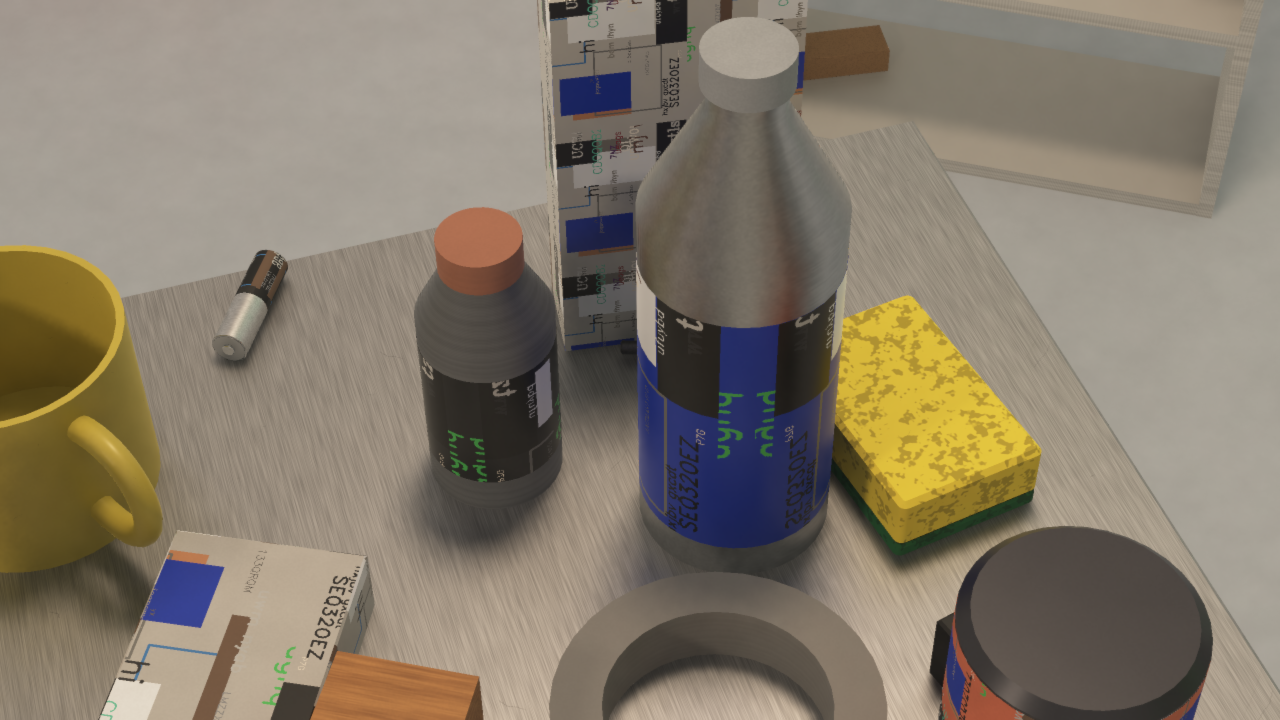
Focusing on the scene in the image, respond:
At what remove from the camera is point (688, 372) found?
0.715 m

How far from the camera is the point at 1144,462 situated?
2.078 meters

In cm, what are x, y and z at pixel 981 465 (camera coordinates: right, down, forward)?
(12.2, 3.8, 78.0)

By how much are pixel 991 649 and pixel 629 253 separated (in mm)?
260

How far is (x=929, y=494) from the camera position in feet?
2.533

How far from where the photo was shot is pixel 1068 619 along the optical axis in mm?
632

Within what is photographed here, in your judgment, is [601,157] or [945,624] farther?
[601,157]

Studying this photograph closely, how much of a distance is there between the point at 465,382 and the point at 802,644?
0.146 metres

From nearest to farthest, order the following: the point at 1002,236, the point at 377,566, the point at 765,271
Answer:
the point at 765,271 → the point at 377,566 → the point at 1002,236

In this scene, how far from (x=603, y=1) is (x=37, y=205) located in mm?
1722

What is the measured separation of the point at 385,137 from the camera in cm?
241.6

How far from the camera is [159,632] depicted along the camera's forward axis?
73.2 cm

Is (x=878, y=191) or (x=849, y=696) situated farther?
(x=878, y=191)

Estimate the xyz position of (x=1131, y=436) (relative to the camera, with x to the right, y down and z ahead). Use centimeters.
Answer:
(47.1, 7.3, 210.1)

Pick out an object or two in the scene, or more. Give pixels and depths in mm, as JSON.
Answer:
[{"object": "battery", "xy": [250, 305], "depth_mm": 862}]

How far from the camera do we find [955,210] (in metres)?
0.917

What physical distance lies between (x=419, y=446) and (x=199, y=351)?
10.4 cm

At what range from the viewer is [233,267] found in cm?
227.4
